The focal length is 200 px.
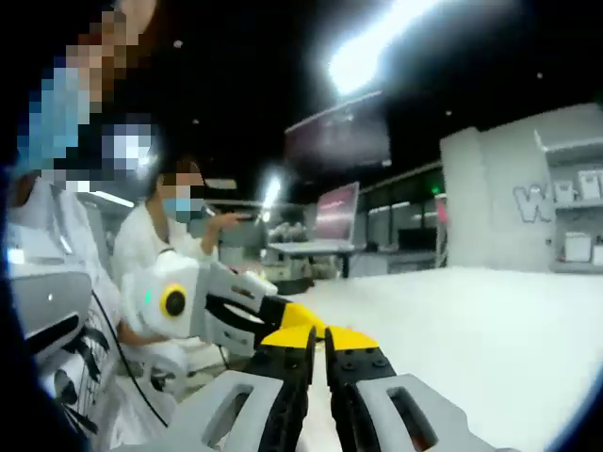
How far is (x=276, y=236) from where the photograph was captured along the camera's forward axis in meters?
4.501

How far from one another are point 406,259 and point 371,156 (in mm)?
1967

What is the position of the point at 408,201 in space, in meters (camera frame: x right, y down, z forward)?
(1.881, -0.631, 3.594)

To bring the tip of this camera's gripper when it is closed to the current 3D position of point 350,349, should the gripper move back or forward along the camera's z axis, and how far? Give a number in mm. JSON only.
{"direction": "back", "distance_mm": 48}

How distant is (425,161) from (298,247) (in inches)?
135.58

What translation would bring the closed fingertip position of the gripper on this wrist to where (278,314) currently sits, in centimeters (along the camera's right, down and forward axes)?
(-3.9, 1.0, 2.3)

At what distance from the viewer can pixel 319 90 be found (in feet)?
6.676

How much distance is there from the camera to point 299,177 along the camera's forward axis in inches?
37.29

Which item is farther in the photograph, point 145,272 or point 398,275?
point 398,275

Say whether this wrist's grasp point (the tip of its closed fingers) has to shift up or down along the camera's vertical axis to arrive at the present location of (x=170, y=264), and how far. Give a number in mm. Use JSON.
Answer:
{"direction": "up", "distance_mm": 30}

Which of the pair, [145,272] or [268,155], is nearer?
[145,272]

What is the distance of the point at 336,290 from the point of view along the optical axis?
62.7 centimetres

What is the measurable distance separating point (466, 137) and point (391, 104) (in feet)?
3.983

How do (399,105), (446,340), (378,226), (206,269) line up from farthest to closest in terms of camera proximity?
(378,226)
(399,105)
(446,340)
(206,269)

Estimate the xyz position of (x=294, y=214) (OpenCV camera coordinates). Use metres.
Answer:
(-0.457, -0.466, 4.937)

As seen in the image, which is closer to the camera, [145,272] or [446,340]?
[145,272]

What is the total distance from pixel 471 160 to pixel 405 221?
1859mm

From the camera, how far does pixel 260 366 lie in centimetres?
6.3

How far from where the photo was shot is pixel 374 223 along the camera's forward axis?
14.228 ft

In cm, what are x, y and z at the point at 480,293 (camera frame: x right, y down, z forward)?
(49.0, 17.7, 41.3)

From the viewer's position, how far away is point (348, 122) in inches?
29.35

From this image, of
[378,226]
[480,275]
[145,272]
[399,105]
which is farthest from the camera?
[378,226]

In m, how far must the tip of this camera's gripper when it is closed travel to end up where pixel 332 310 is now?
0.330

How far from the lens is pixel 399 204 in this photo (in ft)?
12.318

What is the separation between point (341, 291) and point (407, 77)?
2.448 meters

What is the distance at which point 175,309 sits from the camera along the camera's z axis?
124 millimetres

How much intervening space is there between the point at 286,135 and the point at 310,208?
3.937 metres
